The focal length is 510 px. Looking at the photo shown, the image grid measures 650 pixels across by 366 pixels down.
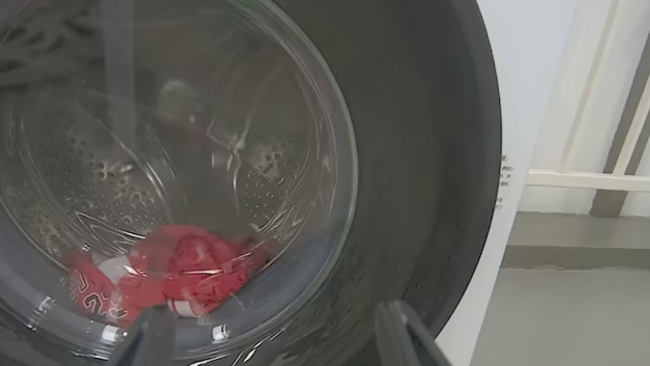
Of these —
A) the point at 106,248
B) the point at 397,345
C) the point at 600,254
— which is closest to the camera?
the point at 397,345

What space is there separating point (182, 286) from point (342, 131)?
8.31 inches

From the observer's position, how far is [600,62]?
145.3cm

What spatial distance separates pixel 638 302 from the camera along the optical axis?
1.337m

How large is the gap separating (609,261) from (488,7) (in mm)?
1386

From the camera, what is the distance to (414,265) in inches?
15.28

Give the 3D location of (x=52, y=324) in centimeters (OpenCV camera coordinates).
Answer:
(-22.6, 11.5, 39.2)

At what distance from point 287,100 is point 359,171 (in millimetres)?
79

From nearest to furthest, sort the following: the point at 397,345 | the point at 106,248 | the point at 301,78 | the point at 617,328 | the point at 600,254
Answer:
the point at 397,345 → the point at 301,78 → the point at 106,248 → the point at 617,328 → the point at 600,254

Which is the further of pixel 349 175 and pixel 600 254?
pixel 600 254

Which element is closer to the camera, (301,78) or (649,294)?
(301,78)

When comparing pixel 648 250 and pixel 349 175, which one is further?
pixel 648 250

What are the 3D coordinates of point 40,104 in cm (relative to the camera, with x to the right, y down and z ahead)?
(-21.5, -6.0, 38.2)

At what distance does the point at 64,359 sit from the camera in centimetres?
38.4

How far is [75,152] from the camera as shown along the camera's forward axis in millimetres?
420

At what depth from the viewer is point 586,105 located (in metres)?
1.482

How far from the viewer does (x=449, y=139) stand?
14.11 inches

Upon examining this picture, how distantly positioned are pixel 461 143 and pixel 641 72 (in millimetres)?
1596

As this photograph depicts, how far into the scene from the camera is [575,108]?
5.115 ft

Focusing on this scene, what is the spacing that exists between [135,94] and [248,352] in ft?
0.746

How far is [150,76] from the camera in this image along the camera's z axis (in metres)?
0.389

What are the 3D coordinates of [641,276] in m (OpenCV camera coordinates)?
(0.924, 0.275, 1.496)

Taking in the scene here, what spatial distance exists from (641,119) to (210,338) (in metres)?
1.635
